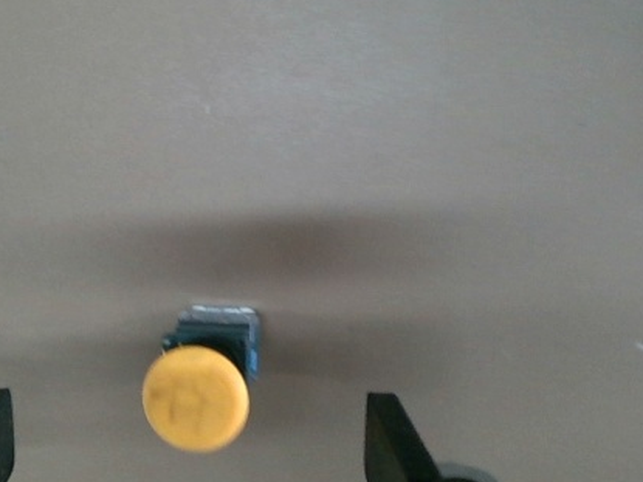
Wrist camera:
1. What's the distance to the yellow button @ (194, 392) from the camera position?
21.8 centimetres
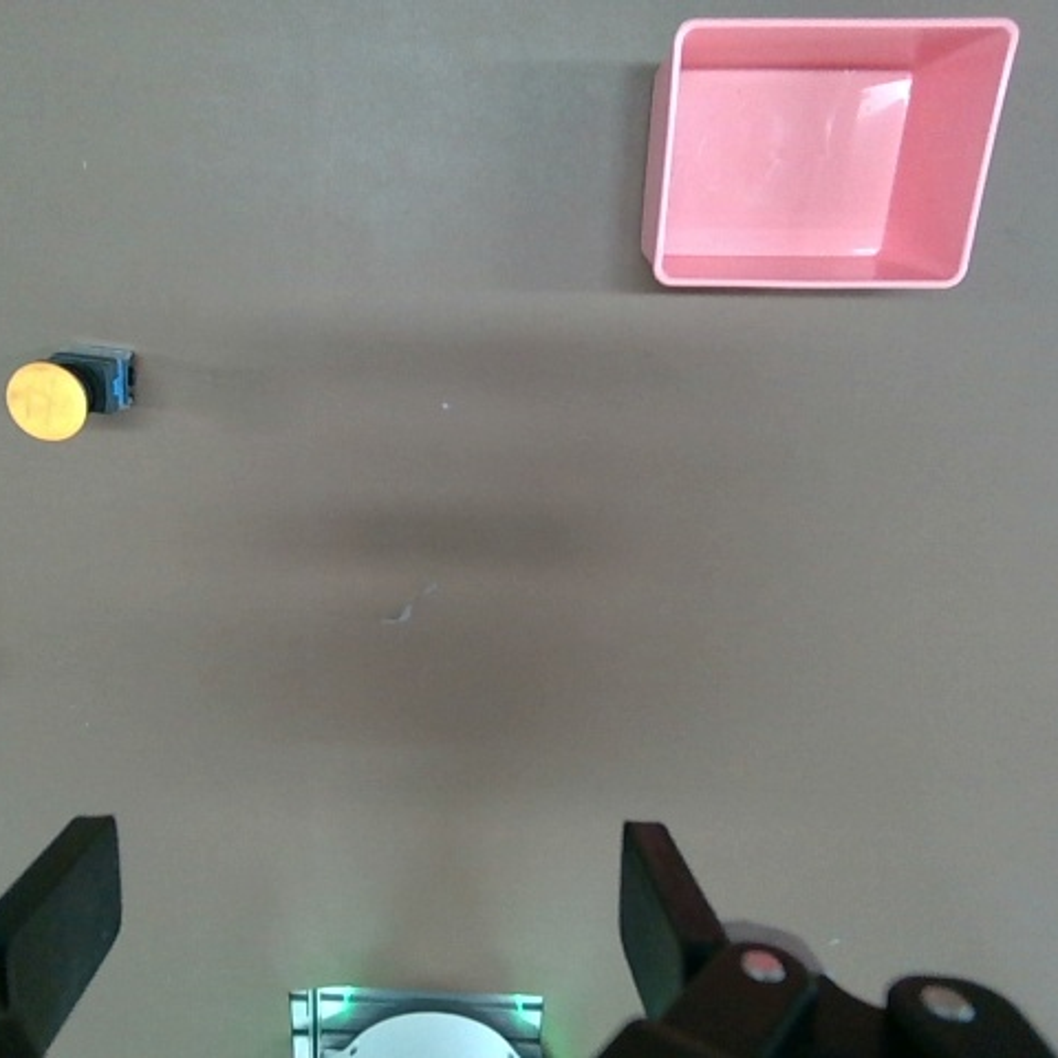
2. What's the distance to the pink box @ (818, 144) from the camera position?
43.5 centimetres
